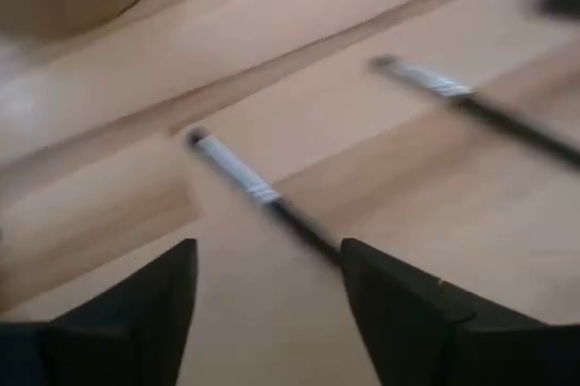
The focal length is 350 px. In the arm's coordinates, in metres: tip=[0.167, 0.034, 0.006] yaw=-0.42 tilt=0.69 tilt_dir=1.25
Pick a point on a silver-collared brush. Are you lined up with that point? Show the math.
Silver-collared brush: at (248, 183)
Spot straight below the gripper: (272, 268)
Gap right in the picture ≈ -0.009 m
Gap up in the picture ≈ 0.034 m
Picture right, in the arm's axes = (cos(yaw), sin(yaw)) = (cos(-0.42), sin(-0.42)) = (0.913, -0.408)
Picture up, in the arm's axes = (-sin(yaw), cos(yaw)) = (0.408, 0.913)
Move = gap right · picture right + gap up · picture up = -0.009 · (0.913, -0.408) + 0.034 · (0.408, 0.913) = (0.006, 0.035) m
Goal = tip + move = (0.167, 0.034) + (0.006, 0.035) = (0.173, 0.069) m
Distance to move = √(0.006² + 0.035²) = 0.036 m
Lined up (within 0.02 m)? 0.036 ≥ 0.02, so no
